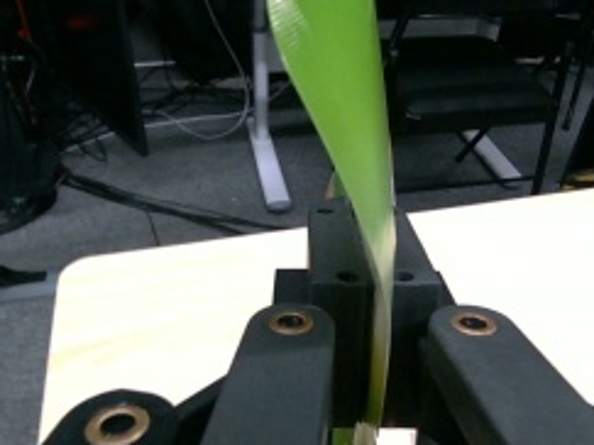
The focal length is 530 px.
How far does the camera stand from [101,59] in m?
1.50

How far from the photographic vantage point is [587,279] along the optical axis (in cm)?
45.3

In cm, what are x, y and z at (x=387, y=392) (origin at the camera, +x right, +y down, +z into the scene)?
(1.5, 2.9, 8.8)

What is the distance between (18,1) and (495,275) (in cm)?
164.3

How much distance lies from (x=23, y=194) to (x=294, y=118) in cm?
98.6

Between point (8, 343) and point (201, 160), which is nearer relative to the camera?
point (8, 343)

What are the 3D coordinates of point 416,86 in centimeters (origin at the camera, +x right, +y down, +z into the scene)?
(28.0, -31.6, 124.1)

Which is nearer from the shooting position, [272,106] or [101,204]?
[101,204]

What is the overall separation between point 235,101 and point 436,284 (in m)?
2.08

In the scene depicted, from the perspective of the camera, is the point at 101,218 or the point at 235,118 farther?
the point at 235,118

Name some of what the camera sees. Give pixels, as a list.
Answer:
- thin green film (343,96)

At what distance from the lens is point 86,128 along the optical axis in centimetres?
180.2

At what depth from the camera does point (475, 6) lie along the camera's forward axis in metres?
1.18

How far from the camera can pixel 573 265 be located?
468mm

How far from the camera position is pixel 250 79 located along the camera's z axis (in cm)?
194.8

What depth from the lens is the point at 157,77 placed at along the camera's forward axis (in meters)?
2.19

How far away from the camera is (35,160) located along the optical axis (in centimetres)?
145.6

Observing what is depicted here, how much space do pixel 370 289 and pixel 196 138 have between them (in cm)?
185.2
